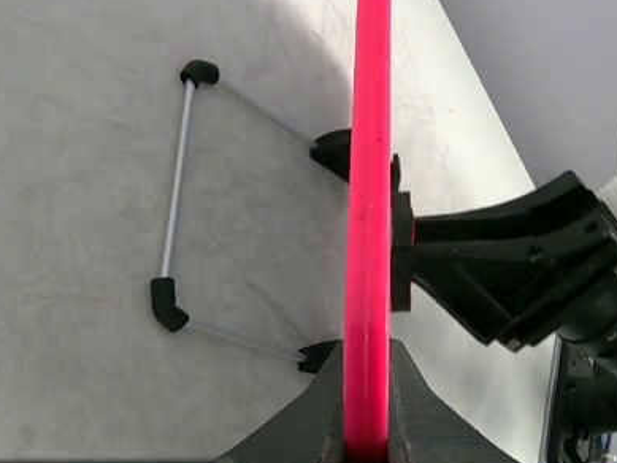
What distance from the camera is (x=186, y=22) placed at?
37.3 centimetres

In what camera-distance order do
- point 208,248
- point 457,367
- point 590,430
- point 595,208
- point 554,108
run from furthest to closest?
point 554,108, point 590,430, point 457,367, point 595,208, point 208,248

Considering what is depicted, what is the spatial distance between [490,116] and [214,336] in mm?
540

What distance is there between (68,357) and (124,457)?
0.047 metres

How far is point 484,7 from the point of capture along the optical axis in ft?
2.443

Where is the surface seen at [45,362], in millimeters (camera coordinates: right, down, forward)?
(-101, 51, 248)

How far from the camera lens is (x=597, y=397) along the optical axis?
1.960 ft

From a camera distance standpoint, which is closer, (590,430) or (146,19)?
(146,19)

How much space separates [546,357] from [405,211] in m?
0.384

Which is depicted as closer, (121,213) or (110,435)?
(110,435)

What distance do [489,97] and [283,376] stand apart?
0.581 meters

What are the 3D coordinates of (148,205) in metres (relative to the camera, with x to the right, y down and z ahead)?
(-0.076, -0.012, 0.311)

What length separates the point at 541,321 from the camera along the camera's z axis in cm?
35.1

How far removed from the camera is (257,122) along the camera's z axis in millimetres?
395

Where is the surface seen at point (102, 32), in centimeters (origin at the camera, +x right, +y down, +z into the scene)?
(-10.0, -9.7, 32.4)

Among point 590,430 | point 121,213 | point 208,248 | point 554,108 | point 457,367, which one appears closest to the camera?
point 121,213

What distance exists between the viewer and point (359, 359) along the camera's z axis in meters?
0.092

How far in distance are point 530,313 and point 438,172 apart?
9.92 inches

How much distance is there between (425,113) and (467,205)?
98 mm

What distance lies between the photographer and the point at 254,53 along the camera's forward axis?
0.415 metres

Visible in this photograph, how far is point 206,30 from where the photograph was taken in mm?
386

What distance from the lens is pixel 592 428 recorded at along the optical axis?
23.74 inches

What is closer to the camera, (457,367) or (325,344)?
(325,344)
